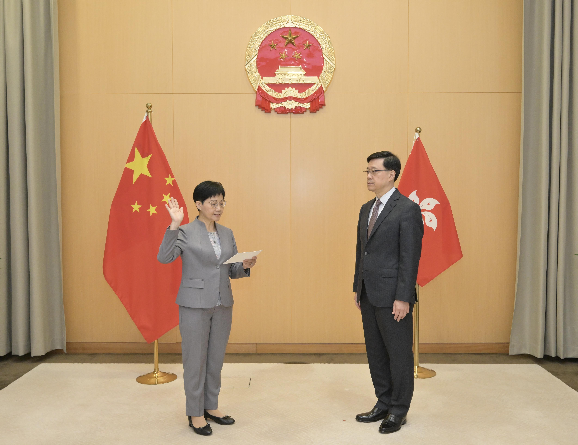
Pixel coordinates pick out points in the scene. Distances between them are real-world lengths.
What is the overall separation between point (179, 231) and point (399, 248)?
1.28m

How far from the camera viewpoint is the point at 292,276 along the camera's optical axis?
4133 millimetres

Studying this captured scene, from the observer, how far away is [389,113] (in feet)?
13.4

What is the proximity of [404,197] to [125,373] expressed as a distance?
2.60 meters

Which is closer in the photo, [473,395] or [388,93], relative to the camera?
[473,395]

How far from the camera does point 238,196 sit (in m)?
4.10

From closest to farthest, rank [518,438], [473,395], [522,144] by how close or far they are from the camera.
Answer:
[518,438], [473,395], [522,144]

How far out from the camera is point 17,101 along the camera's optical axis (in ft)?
12.7

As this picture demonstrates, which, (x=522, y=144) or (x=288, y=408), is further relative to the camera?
(x=522, y=144)

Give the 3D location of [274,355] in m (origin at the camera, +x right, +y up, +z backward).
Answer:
(-0.13, -1.21, -4.07)

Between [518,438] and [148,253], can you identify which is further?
[148,253]

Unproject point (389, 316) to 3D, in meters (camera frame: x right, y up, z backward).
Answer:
(0.58, -0.55, -2.62)

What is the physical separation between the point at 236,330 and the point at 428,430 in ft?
6.57

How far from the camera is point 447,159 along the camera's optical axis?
13.4 feet

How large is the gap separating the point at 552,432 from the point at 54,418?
2.99m

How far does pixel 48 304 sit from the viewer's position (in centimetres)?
403

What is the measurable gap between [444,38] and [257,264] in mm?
2662

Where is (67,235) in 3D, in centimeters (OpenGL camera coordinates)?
(-203, -12, -411)

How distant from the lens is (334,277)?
4.13m

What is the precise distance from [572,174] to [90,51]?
4406mm

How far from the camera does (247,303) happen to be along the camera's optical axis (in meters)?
4.14

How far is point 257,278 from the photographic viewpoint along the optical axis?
414 centimetres

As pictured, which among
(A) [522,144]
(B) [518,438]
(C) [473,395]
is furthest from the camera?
(A) [522,144]
